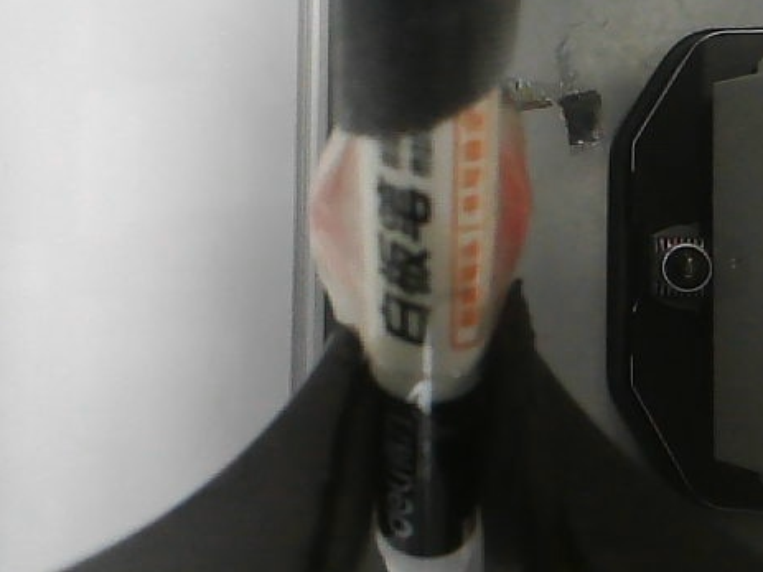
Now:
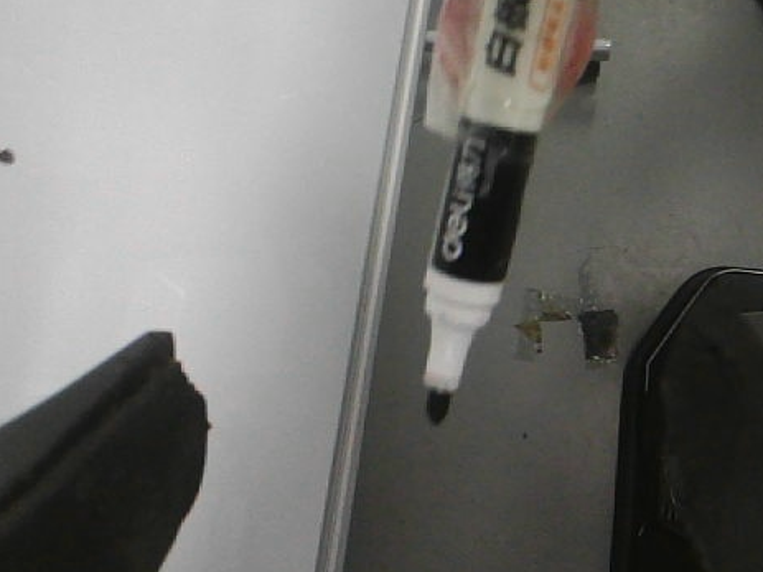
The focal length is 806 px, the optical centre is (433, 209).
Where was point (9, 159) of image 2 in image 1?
out of view
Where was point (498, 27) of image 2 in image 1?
moved
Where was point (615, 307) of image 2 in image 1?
[597, 87]
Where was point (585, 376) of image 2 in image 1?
[570, 162]
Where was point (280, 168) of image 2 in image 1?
out of view
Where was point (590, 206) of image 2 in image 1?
out of view
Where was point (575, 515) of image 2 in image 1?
[569, 297]
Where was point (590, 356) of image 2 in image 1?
[574, 141]
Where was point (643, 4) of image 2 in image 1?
out of view
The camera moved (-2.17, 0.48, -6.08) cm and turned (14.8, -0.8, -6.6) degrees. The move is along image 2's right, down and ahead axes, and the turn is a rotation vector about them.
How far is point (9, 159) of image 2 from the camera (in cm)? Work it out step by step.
Same point in image 1: out of view, so can't triangulate
Estimated depth ≈ 30.3 cm
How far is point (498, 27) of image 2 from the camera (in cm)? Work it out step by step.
Same point in image 1: it moved, so can't triangulate
Estimated depth ≈ 13.9 cm
